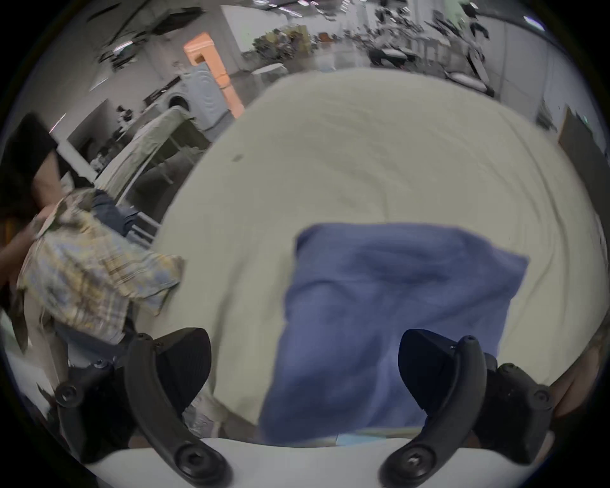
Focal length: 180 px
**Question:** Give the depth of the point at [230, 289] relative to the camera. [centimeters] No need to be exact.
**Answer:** 20 cm, roughly.

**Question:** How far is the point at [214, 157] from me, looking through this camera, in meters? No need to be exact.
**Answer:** Its depth is about 0.37 m.

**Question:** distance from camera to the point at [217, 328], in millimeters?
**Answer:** 176 mm, roughly.

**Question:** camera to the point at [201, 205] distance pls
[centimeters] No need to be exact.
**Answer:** Close to 29 cm.

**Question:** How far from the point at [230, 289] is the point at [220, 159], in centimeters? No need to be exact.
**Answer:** My estimate is 31 cm.

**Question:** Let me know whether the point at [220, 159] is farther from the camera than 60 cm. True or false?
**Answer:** False.

